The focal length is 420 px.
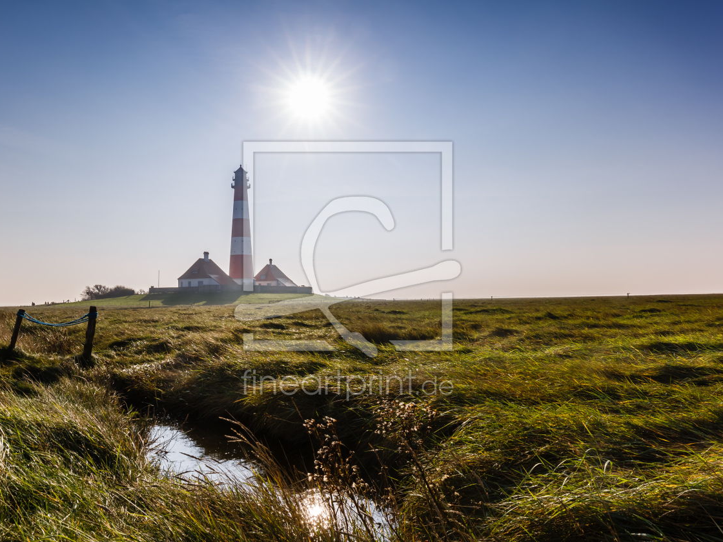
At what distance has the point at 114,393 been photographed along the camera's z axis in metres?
7.95

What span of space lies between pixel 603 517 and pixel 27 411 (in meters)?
6.36

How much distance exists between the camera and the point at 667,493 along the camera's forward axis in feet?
9.26

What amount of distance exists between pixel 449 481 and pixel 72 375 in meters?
7.92

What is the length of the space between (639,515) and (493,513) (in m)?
1.11

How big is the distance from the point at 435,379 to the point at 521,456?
8.63ft

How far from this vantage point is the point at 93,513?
322cm

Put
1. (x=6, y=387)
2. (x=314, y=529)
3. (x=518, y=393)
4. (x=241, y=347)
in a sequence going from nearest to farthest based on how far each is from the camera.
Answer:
(x=314, y=529)
(x=518, y=393)
(x=6, y=387)
(x=241, y=347)

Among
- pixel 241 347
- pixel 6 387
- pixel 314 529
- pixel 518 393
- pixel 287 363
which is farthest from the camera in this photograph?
pixel 241 347

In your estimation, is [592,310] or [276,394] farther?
[592,310]

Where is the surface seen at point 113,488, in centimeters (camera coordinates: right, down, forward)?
(-224, 197, 372)

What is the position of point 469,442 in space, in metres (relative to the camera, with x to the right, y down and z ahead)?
(1.21, 1.93, 4.77)

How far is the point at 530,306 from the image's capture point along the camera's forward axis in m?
29.9

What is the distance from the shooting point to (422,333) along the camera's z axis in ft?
42.6

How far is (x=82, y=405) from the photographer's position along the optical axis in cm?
642

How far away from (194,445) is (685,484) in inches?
232

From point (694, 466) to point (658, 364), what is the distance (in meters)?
3.65

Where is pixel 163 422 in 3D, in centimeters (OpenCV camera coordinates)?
(-349, 267, 729)

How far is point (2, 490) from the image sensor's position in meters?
3.52

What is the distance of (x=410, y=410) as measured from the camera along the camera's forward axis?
2.99 metres

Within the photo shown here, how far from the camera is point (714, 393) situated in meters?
4.78

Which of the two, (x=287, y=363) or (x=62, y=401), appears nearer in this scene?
(x=62, y=401)
